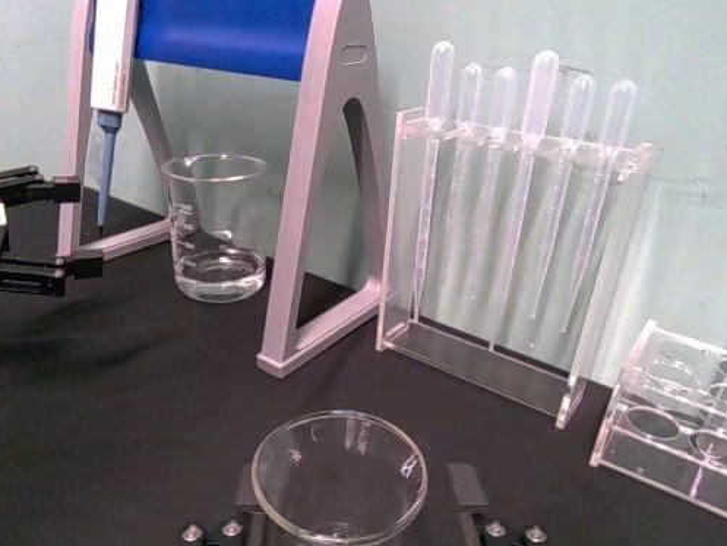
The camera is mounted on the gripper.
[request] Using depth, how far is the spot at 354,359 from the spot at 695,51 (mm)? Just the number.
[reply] 295
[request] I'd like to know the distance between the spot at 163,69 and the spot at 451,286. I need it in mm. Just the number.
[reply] 399
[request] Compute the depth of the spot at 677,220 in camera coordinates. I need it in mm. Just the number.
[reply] 378
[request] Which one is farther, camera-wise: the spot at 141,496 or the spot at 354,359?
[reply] spot at 354,359
